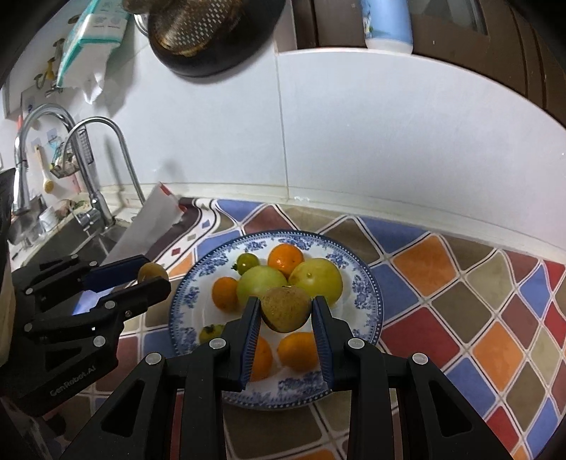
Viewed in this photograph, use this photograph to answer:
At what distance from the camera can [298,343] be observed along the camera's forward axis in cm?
15.3

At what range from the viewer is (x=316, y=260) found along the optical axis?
19.4cm

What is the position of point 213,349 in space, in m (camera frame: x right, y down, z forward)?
(-0.027, 0.040, 0.073)

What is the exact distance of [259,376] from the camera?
14.1 centimetres

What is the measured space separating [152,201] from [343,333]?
344 millimetres

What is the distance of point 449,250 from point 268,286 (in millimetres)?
217

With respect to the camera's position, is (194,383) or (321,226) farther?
(321,226)

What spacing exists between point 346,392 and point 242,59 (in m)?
0.36

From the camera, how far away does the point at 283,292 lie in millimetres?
113

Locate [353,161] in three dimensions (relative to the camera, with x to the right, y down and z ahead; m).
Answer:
(0.080, -0.097, 0.240)

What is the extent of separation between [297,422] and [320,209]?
238mm

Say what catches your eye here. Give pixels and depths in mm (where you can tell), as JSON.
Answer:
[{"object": "blue-patterned white plate", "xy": [368, 293], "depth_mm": 202}, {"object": "soap bottle", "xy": [387, 23]}]

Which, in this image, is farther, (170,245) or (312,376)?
(170,245)

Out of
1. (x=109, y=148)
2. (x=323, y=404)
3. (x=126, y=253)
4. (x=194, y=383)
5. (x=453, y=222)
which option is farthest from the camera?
(x=109, y=148)

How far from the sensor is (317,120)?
8.81 inches

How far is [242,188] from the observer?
1.066 ft

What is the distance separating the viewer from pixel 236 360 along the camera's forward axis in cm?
7.1

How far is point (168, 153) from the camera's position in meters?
0.34
